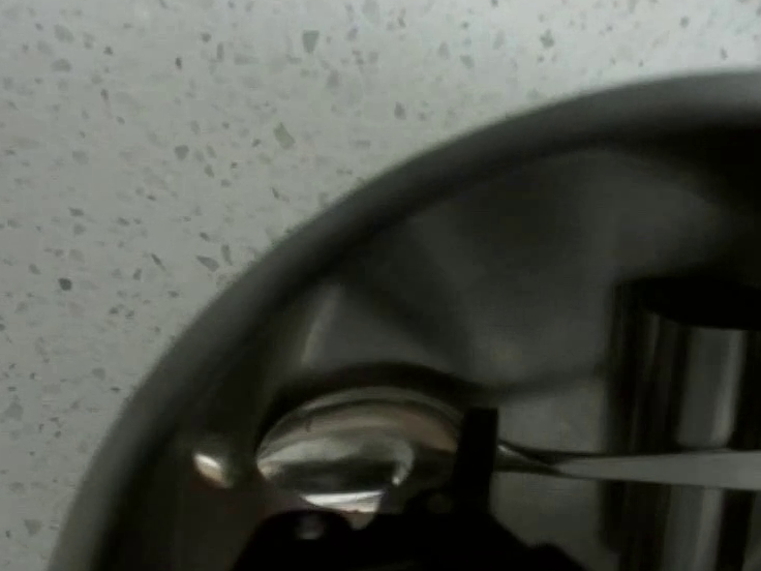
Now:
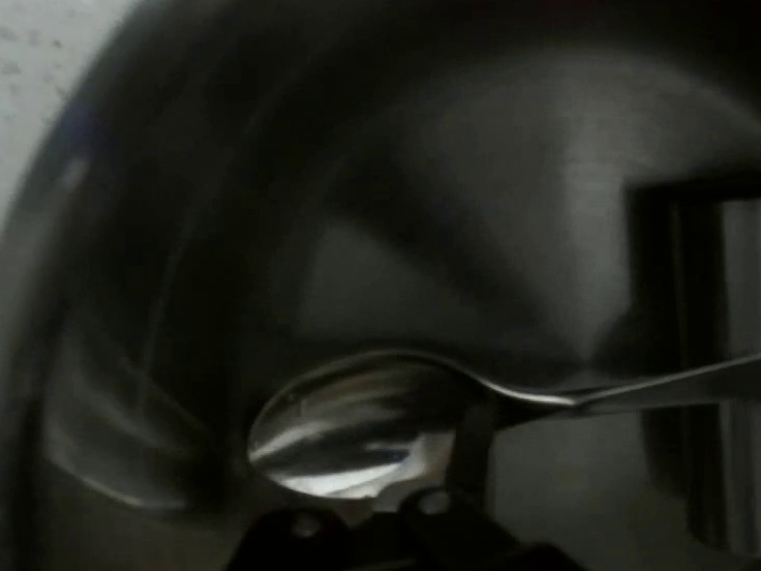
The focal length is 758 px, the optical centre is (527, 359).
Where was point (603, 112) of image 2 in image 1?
[599, 195]
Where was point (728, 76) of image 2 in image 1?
[721, 183]
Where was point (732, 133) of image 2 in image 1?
[715, 235]
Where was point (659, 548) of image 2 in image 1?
out of view
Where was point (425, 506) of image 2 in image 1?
on the gripper
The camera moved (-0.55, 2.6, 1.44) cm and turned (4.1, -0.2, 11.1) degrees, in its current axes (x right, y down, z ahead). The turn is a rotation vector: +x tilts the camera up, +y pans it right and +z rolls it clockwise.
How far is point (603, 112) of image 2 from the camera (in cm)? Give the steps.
In image 1: (599, 195)
Lens distortion: small
With the camera's turn undone = (599, 195) rotated by (-4.1, 0.2, -11.1) degrees = (573, 240)
Shift in y = 240 - 112 = 128 px
Pixels from centre = 240 - 359 = -119 px
Depth = (focal length × move down - pixels from centre × move ahead) / shift = (758 × 2.6 - (-119) × 1.44) / 128 = (1970.8 - (-171.36)) / 128 = 2142.16 / 128 = 16.7 cm
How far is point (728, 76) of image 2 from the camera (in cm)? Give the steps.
In image 1: (721, 183)
Lens distortion: small
With the camera's turn undone = (721, 183) rotated by (-4.1, 0.2, -11.1) degrees = (689, 205)
Shift in y = 205 - 76 = 129 px
Pixels from centre = 205 - 359 = -154 px
Depth = (focal length × move down - pixels from centre × move ahead) / shift = (758 × 2.6 - (-154) × 1.44) / 129 = (1970.8 - (-221.76)) / 129 = 2192.56 / 129 = 17.0 cm
